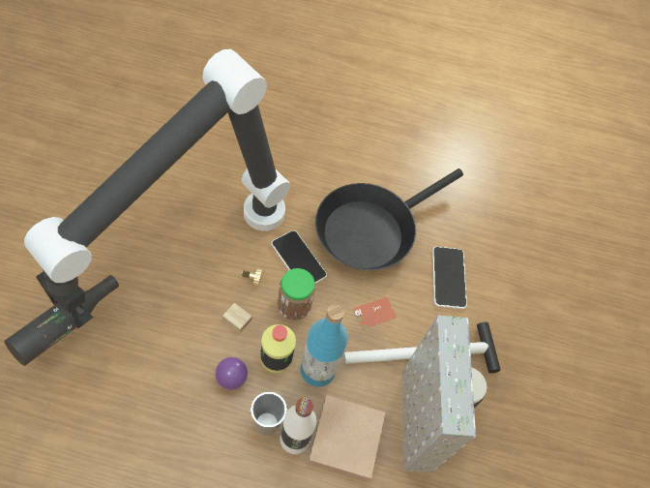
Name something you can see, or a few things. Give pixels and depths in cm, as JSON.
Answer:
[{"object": "jar", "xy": [296, 293], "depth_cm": 138.2}, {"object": "card", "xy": [374, 313], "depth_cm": 150.3}, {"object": "box", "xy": [347, 438], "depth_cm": 132.6}, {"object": "bottle", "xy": [53, 324], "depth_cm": 123.8}]

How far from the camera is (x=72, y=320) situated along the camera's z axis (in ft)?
4.137

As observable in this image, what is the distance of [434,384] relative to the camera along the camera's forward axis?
3.821 feet

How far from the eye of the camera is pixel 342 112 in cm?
179.0

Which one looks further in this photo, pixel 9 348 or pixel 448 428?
pixel 9 348

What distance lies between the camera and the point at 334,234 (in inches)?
62.63

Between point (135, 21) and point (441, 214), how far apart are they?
1016mm

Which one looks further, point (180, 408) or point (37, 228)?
point (180, 408)

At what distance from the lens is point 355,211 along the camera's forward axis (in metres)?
1.631

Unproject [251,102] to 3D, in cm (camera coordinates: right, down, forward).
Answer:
(-12.6, -24.2, 113.5)

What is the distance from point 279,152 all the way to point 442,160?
42.7 cm

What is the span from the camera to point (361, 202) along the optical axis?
1.645 metres

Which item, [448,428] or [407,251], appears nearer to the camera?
[448,428]

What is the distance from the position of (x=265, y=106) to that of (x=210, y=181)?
281 mm

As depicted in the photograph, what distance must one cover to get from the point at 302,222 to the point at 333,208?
0.084m

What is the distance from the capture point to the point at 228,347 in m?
1.425

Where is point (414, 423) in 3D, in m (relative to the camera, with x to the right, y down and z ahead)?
(0.172, 0.346, 1.288)

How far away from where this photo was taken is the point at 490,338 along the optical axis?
4.847 ft
